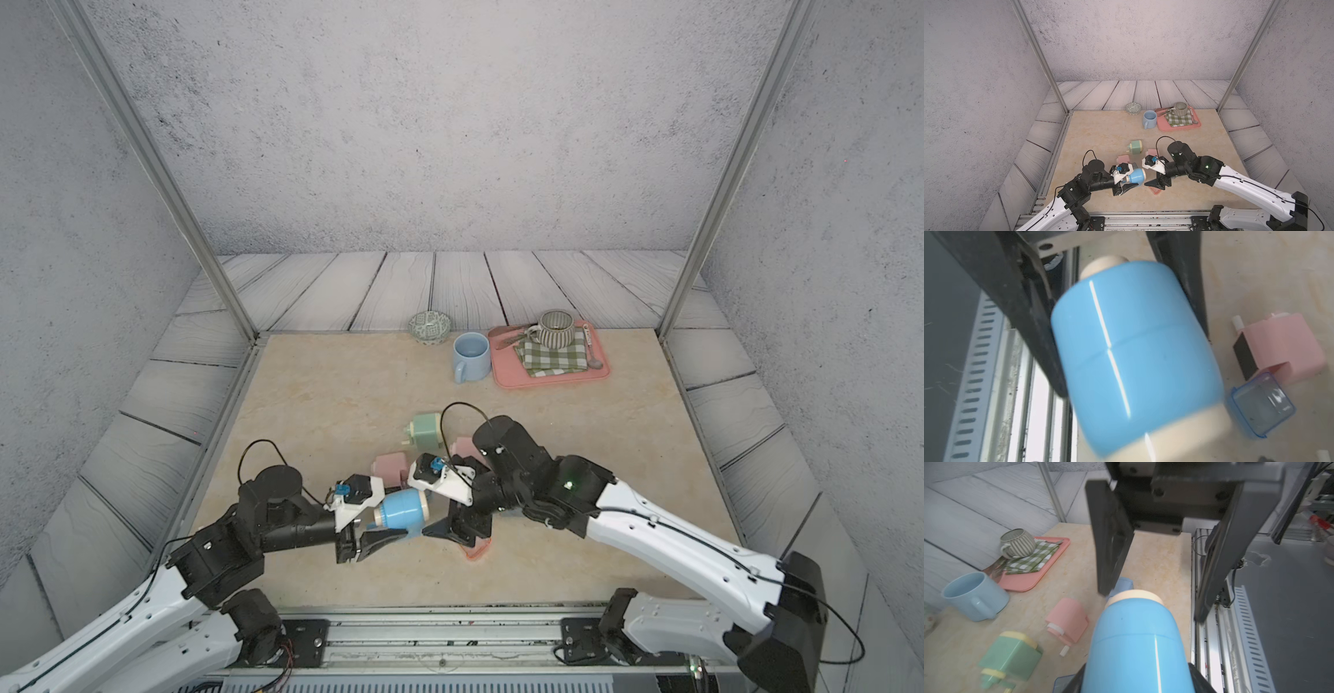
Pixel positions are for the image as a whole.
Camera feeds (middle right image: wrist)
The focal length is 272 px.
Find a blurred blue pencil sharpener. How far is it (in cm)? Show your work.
Location: (1132, 356)
Edge pixels: (1097, 260), (1172, 460)
Span in pixels = sqrt((1172 - 1097)^2 + (460 - 260)^2) = 214 px
Physical span: about 7.6 cm
Distance from the camera = focal length * physical span / span in pixels = 272 * 7.6 / 214 = 9.7 cm
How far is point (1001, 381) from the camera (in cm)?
32.9
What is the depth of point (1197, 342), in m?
0.101
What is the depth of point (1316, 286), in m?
0.386
